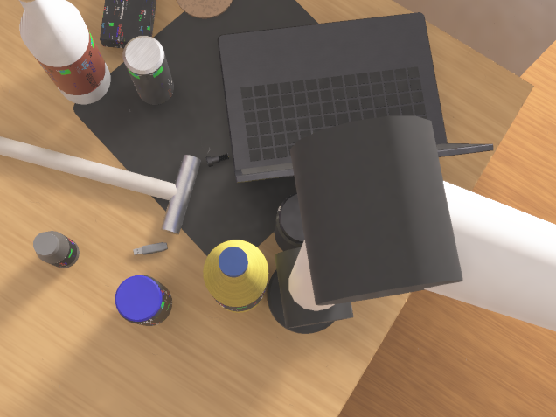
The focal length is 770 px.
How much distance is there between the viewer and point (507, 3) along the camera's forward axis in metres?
1.292

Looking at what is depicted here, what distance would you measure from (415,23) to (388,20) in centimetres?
4.1

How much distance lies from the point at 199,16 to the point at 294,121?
21.4 cm

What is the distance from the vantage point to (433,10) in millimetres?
1450

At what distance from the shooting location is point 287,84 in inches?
43.94

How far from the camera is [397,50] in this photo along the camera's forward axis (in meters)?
1.132

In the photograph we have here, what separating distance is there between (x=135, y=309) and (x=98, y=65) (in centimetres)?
33.7

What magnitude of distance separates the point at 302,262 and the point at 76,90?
1.883 ft

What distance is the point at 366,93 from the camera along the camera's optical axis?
1.117m

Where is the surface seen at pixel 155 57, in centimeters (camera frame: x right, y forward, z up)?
(-15.8, 99.0, 19.5)

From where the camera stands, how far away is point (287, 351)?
1.062 meters

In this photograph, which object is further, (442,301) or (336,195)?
(442,301)

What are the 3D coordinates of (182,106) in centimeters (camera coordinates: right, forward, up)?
(-13.9, 111.9, 14.9)

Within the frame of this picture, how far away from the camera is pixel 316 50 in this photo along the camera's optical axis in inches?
44.41

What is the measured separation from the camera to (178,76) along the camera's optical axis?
3.696 feet
